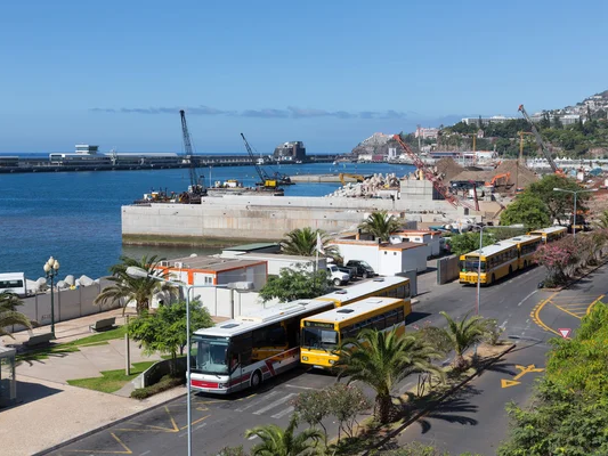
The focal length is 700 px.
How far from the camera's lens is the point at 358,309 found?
90.3 feet

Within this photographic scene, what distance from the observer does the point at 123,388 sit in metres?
24.6

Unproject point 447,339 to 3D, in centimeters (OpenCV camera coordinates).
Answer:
(508, 394, 2492)

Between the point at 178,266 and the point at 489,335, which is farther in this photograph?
the point at 178,266

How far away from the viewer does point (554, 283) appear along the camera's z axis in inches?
1723

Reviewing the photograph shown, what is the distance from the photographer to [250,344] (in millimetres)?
24027

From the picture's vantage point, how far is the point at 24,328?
3356cm

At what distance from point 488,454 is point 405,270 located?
29249mm

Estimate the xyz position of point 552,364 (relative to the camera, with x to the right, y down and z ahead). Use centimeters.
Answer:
(690, 379, 1956)

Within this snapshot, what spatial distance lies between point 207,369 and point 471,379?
31.2ft

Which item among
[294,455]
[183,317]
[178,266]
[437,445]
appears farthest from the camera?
[178,266]

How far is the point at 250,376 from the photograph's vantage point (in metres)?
24.0

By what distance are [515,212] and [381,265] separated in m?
21.0

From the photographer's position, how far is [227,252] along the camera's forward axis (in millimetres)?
44801

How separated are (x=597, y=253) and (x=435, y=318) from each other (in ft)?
85.9

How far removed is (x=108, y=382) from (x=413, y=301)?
19.9 metres

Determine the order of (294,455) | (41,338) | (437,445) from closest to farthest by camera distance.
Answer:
1. (294,455)
2. (437,445)
3. (41,338)

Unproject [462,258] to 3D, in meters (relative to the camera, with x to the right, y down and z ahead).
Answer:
(10.04, 1.92, 44.59)

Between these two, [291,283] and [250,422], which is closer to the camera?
[250,422]

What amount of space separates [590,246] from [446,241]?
49.1ft

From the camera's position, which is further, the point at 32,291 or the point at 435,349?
the point at 32,291

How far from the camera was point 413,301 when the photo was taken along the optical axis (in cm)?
4017

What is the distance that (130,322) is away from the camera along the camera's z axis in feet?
86.2
